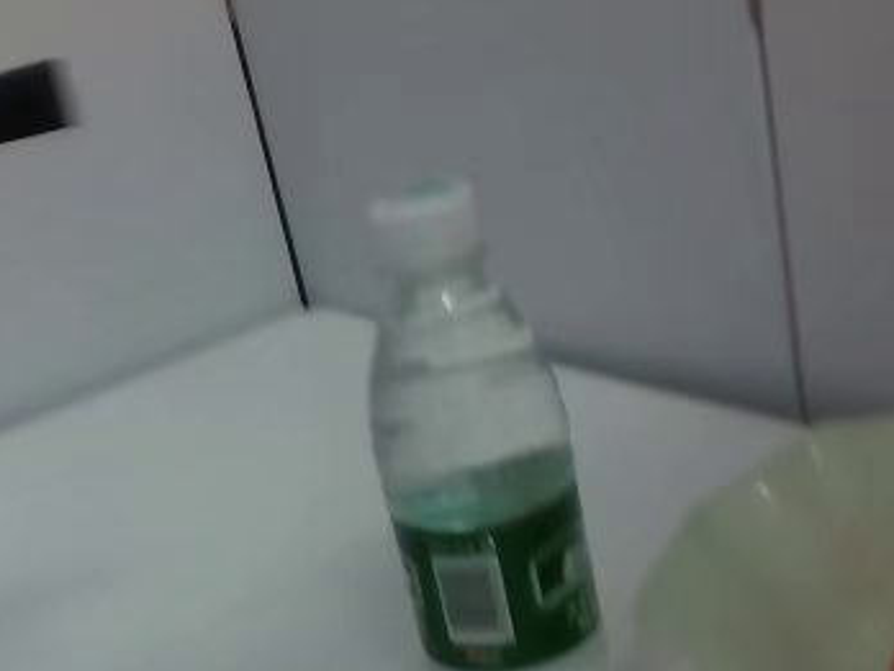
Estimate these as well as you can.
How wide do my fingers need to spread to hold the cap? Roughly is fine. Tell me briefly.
Something like 3 cm.
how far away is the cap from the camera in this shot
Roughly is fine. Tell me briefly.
The cap sits about 44 cm away.
